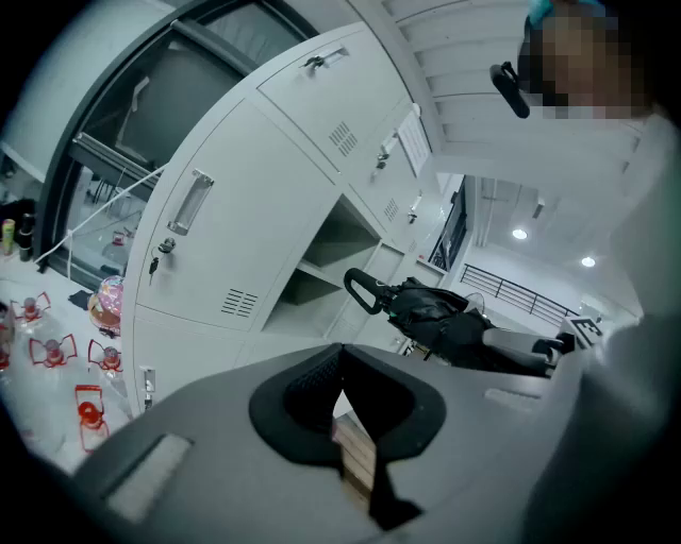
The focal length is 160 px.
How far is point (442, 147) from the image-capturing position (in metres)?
1.222

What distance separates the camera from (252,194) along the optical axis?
25.2cm

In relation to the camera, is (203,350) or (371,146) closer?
(203,350)

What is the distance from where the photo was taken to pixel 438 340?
0.175 m

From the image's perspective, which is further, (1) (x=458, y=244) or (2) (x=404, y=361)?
(1) (x=458, y=244)

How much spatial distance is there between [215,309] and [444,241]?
4.140m

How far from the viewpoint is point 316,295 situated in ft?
2.186

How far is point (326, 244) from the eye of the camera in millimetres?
748

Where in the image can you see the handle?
[362, 290]

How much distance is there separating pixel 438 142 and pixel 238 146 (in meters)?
1.800

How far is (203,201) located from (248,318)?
0.859 feet

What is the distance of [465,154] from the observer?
106.7cm

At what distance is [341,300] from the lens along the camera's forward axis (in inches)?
22.94

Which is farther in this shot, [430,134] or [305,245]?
[430,134]

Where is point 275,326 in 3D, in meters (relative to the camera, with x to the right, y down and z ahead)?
(-0.196, 0.168, 0.436)

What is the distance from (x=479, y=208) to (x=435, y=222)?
4.958 m

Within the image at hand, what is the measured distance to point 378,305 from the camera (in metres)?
0.272

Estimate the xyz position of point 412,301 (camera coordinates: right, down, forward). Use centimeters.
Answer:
(9.9, 4.4, 21.3)
